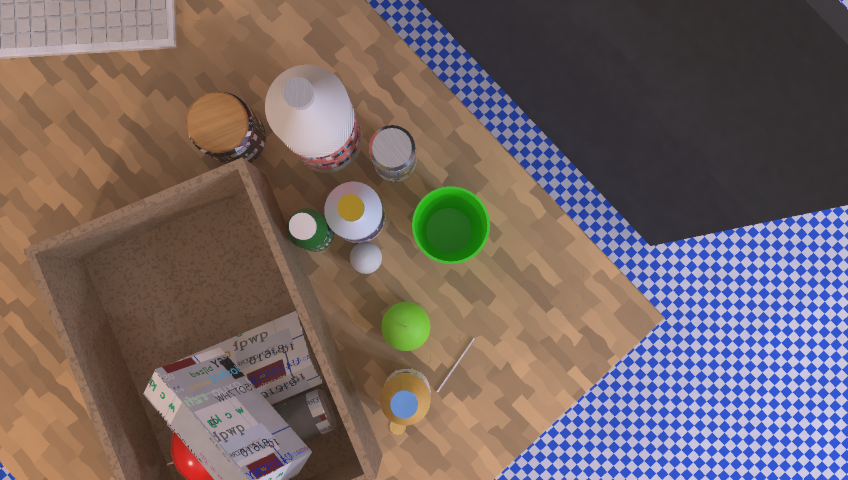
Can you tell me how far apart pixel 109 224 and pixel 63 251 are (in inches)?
3.39

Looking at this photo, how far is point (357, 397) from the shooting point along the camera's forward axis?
131.5cm

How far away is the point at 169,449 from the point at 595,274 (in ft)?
1.879

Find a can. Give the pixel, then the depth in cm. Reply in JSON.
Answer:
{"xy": [393, 153], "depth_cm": 121.0}

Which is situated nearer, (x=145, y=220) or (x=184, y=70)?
(x=145, y=220)

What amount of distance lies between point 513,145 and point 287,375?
102.3 centimetres

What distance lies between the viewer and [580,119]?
1.806m

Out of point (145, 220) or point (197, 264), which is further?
point (197, 264)

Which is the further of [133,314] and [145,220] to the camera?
[133,314]

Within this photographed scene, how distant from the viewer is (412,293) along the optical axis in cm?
133.6

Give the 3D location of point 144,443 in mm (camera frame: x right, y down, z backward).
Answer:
(-332, 242, -1271)

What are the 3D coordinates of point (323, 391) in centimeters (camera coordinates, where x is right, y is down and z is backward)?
(-12.3, 18.5, -130.7)

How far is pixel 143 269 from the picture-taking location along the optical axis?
1335 millimetres

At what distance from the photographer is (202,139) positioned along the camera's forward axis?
1.216m

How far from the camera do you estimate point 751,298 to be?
2.126m

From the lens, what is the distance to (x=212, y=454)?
1133mm

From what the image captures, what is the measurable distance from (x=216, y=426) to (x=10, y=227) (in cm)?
41.7

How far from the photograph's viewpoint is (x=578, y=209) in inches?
84.07
